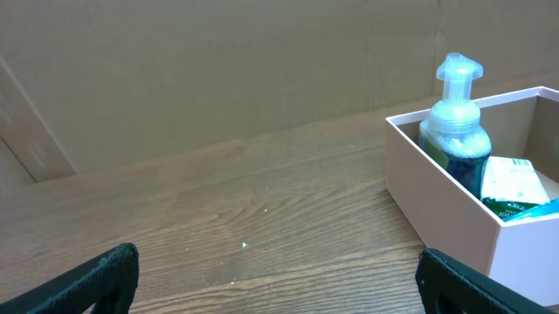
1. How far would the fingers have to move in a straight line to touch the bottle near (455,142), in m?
0.238
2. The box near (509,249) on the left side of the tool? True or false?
False.
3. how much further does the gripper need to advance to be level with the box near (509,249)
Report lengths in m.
0.070
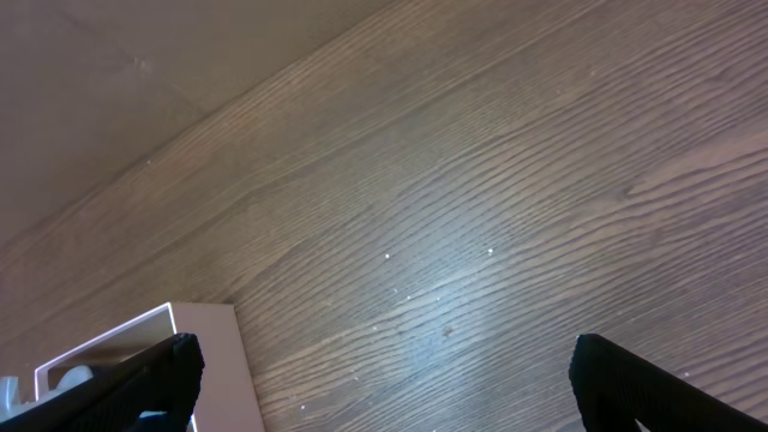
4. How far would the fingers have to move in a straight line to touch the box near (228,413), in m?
0.382
